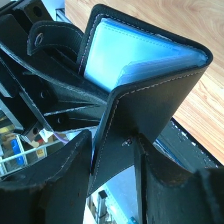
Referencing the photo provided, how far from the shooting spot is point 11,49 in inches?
5.75

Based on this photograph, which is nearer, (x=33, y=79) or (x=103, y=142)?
(x=103, y=142)

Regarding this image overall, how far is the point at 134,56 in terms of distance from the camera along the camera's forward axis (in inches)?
4.94

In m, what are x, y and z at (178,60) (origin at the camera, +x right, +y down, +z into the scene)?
(0.033, -0.025, 0.110)

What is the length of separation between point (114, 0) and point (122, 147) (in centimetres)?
37.9

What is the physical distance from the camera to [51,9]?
0.72 m

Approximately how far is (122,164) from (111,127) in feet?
0.18

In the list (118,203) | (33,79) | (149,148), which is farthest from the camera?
(118,203)

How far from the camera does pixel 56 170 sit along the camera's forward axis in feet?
0.27

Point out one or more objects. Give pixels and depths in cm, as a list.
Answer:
- blue sleeve pages [132, 56]: 12.7 cm

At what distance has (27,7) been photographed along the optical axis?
0.16m

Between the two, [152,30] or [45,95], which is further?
[45,95]

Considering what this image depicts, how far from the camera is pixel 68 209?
8.8cm

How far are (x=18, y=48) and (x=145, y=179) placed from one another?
12.4 centimetres

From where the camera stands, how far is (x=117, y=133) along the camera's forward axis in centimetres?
11.7

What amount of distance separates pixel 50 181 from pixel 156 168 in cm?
3.7

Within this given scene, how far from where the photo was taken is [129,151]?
0.14 metres

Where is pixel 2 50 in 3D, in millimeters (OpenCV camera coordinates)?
(-69, -39, 145)
